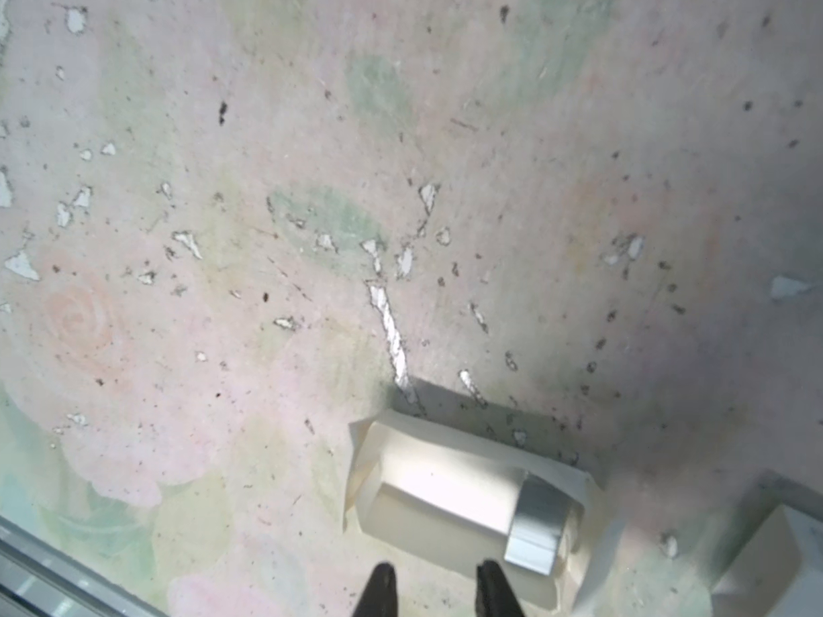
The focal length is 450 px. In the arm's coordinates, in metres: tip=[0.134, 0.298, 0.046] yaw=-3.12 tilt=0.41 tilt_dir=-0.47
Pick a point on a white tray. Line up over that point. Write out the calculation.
White tray: pixel (366, 447)
Where the gripper would land: (467, 492)
Offset right in the picture ≈ -0.028 m
Offset up in the picture ≈ 0.010 m
Picture right, in the arm's axes = (cos(yaw), sin(yaw)) = (cos(-3.12), sin(-3.12)) = (-1.000, -0.022)
Picture up, in the arm's axes = (-sin(yaw), cos(yaw)) = (0.022, -1.000)
Move = offset right × picture right + offset up × picture up = -0.028 × (-1.000, -0.022) + 0.010 × (0.022, -1.000) = (0.028, -0.009) m
Target = tip + move = (0.134, 0.298) + (0.028, -0.009) = (0.162, 0.289) m
Length of the move = √(0.028² + (-0.009)²) = 0.029 m
Lined up already (within 0.02 m)? 0.029 ≥ 0.02, so no
